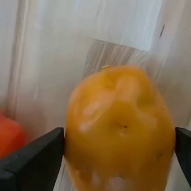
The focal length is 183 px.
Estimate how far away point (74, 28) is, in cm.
12.9
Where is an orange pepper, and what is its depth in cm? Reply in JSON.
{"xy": [118, 135], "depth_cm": 9.1}
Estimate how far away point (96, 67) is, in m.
0.133
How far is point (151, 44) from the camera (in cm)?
12.8
